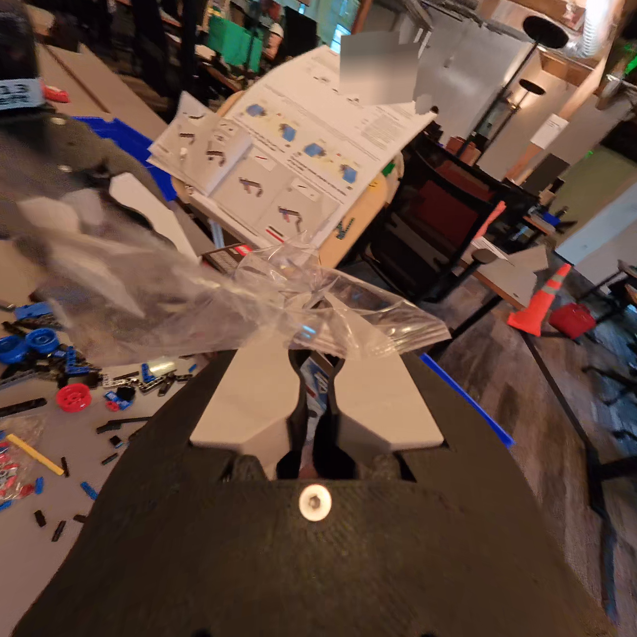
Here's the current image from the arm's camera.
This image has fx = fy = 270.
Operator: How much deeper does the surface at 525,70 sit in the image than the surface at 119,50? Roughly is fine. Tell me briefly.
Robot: Looks like 1.3 meters.
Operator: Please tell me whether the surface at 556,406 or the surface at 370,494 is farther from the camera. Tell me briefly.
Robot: The surface at 556,406 is more distant.
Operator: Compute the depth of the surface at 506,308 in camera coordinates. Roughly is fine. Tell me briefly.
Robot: 3.1 meters, roughly.
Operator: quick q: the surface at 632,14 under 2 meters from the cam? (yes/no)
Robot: No
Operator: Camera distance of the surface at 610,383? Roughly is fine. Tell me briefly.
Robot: 2.8 meters, roughly.
